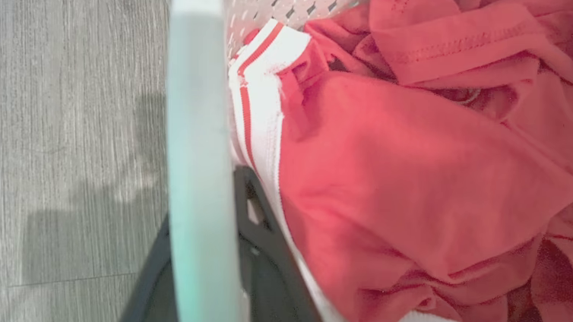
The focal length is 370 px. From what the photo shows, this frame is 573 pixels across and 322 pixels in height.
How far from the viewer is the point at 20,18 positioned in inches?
8.35

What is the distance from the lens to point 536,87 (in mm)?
180

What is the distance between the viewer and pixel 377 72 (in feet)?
0.606

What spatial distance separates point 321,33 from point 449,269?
122 millimetres

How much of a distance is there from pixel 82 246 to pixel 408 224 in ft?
0.605

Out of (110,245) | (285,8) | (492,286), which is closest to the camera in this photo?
(285,8)

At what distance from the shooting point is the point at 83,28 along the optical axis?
0.222 metres

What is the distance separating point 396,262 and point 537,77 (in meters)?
0.105

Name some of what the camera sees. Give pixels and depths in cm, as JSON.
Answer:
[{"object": "red clothes", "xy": [432, 171], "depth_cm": 17.0}]

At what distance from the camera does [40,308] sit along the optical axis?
211 mm

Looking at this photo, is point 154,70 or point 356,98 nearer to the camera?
point 356,98

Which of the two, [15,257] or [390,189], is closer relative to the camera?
[390,189]

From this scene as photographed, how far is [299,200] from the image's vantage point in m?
0.158

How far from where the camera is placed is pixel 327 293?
165 mm

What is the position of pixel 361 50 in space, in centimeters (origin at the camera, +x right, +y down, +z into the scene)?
(3.5, -5.3, 18.0)

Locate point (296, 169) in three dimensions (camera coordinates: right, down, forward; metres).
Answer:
(0.004, 0.003, 0.157)

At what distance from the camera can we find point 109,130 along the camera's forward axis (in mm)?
225
